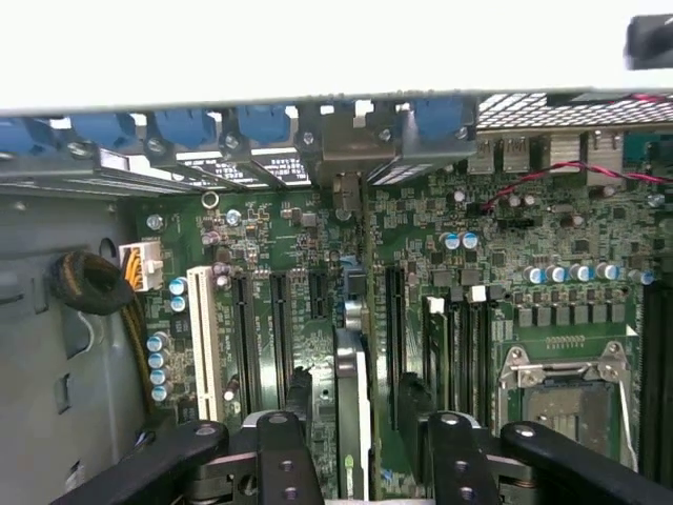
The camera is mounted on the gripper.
From the camera's point of view, which is nearer: the spot at pixel (481,355) or the spot at pixel (467,116)?
spot at pixel (467,116)
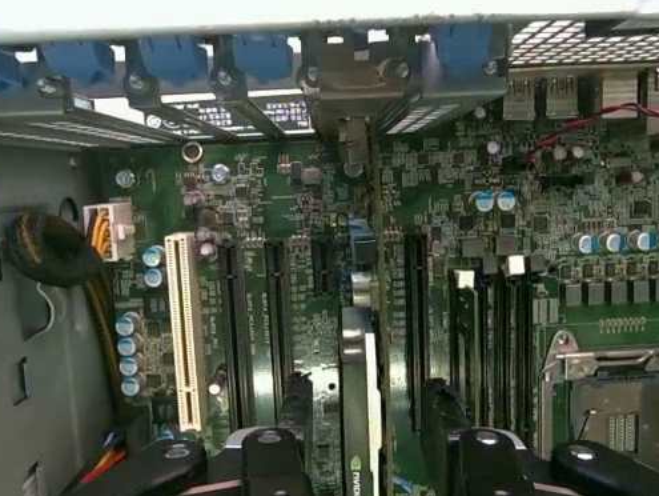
From the camera's point of view, which is nearer: the spot at pixel (19,203) or the spot at pixel (265,458)?
spot at pixel (265,458)
